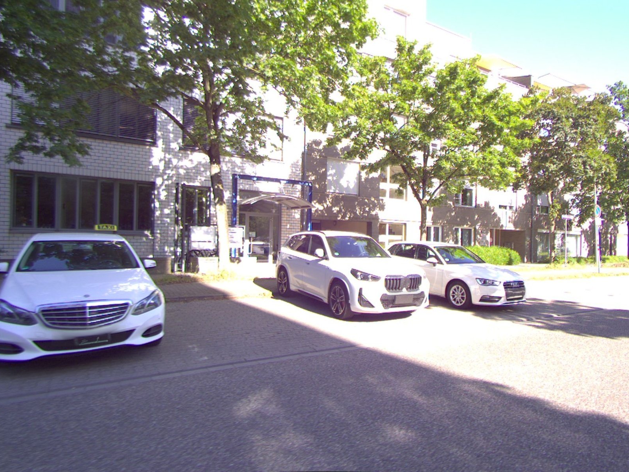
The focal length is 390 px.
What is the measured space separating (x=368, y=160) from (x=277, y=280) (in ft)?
29.9

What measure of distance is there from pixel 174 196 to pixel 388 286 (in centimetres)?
935

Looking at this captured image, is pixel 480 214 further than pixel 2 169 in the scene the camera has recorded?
Yes

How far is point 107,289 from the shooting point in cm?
470

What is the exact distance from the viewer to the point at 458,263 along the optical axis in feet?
28.8

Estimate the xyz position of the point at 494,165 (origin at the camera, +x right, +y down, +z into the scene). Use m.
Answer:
(5.97, -2.24, 12.65)

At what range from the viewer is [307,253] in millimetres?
8595

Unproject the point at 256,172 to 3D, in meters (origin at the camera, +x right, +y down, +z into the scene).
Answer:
(-2.70, -2.82, 18.05)

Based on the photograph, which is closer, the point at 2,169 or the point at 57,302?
the point at 57,302

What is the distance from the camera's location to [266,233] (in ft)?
61.0

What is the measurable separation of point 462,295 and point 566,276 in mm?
10081

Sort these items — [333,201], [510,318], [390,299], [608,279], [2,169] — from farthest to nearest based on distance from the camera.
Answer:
1. [333,201]
2. [608,279]
3. [2,169]
4. [510,318]
5. [390,299]

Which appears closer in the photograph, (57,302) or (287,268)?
(57,302)

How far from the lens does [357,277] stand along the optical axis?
6.85m

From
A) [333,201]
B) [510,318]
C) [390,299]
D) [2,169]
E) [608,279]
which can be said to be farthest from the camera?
[333,201]

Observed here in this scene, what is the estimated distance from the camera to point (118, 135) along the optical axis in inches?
614

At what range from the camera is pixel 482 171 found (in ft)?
51.6

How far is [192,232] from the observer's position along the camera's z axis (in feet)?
46.0

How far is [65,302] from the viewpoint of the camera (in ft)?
14.4

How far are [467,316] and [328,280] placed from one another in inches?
115

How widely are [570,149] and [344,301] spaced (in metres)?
17.0

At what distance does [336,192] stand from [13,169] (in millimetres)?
13206

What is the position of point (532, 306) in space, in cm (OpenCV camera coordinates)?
(503, 157, 875)
